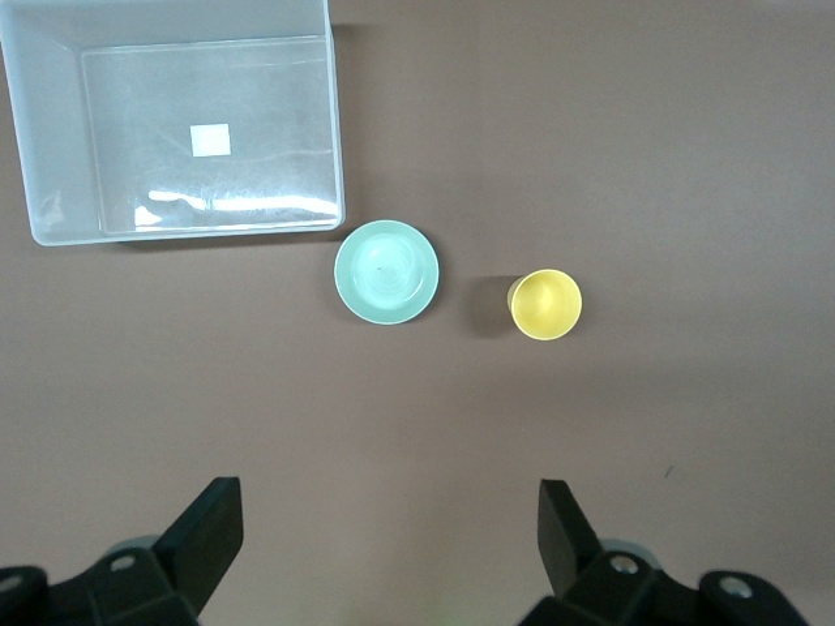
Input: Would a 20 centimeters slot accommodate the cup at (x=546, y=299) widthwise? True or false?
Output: true
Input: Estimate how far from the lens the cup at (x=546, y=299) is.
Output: The depth is 58.5 centimeters.
